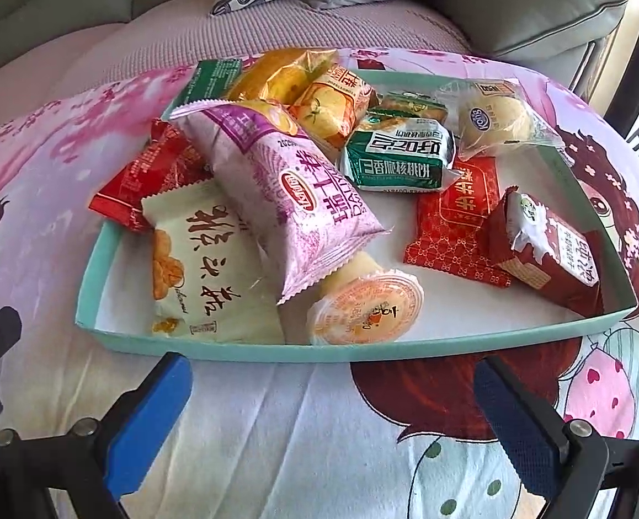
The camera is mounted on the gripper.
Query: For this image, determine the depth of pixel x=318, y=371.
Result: 147 millimetres
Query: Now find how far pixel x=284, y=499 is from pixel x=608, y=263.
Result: 214 millimetres
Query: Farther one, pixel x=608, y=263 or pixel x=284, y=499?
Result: Pixel x=608, y=263
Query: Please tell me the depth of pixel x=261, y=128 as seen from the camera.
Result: 132 millimetres
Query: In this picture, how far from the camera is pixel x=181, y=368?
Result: 100 millimetres
